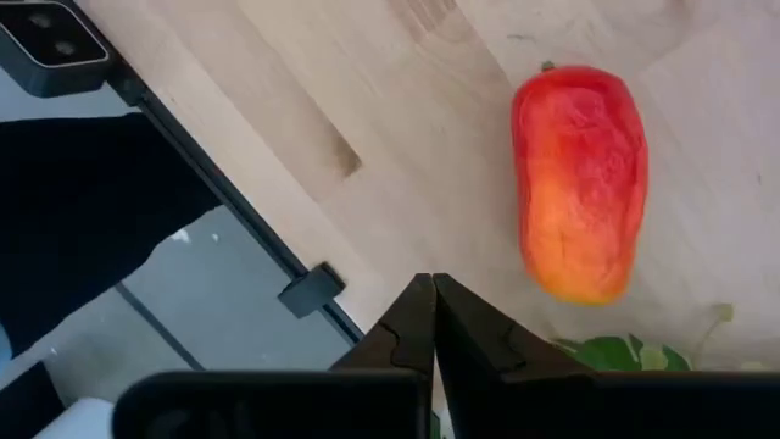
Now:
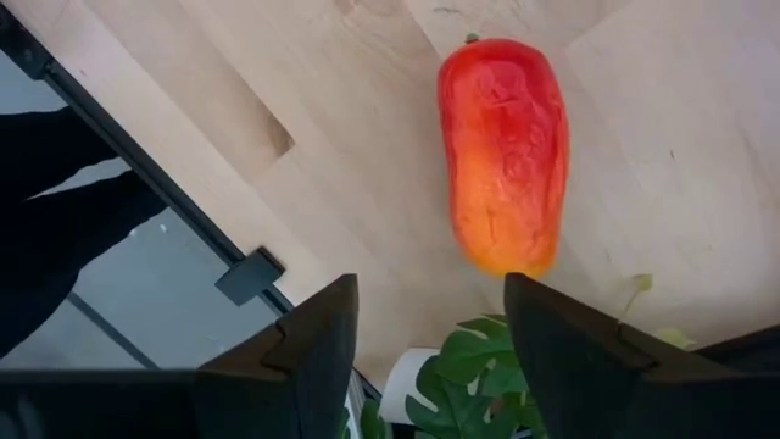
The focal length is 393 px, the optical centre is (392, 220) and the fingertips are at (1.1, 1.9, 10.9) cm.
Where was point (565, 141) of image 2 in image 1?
[645, 168]
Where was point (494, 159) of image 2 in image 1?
[570, 184]
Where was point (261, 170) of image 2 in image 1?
[328, 189]
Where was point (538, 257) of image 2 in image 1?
[611, 284]
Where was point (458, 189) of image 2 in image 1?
[531, 214]
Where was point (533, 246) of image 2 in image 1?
[607, 273]
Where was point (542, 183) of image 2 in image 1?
[620, 209]
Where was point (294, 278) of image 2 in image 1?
[354, 294]
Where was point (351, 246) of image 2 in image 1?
[412, 266]
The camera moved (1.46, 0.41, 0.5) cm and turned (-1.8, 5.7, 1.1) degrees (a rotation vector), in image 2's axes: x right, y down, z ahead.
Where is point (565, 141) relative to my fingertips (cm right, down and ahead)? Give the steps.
In image 1: (645, 168)
Lens distortion: small, but the parallax is too slight for a reliable depth
Depth by eye ≈ 16.3 cm
Right of the camera = (x - centre x) · depth / focal length = (565 - 392) · 16.3 / 393 = 7.2 cm
Down from the camera = (y - centre y) · depth / focal length = (141 - 220) · 16.3 / 393 = -3.3 cm
From the fingertips = (right, down, depth) - fingertips = (7.2, -3.3, 16.3) - (1.1, 1.9, 10.9) = (6.1, -5.2, 5.4) cm
Is that point where the fingertips would close? no
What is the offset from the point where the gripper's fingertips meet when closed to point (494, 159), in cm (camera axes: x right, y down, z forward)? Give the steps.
In image 1: (570, 184)
Lens distortion: small
Without the rotation = (570, 184) rotated by (1.8, -5.7, -1.1) degrees = (524, 170)
Shift in x = 524 - 494 = 30 px
Pixels from centre = 524 - 392 = 132 px
Depth = (focal length · move right - pixels from centre · move ahead) / shift = (393 · 1.46 - 132 · 0.5) / 30 = (573.78 - 66) / 30 = 507.78 / 30 = 16.9 cm
Right of the camera = (x - centre x) · depth / focal length = (494 - 392) · 16.9 / 393 = 4.4 cm
Down from the camera = (y - centre y) · depth / focal length = (159 - 220) · 16.9 / 393 = -2.6 cm
From the fingertips = (right, down, depth) - fingertips = (4.4, -2.6, 16.9) - (1.1, 1.9, 10.9) = (3.3, -4.5, 6.0) cm
Is that point where the fingertips would close? no
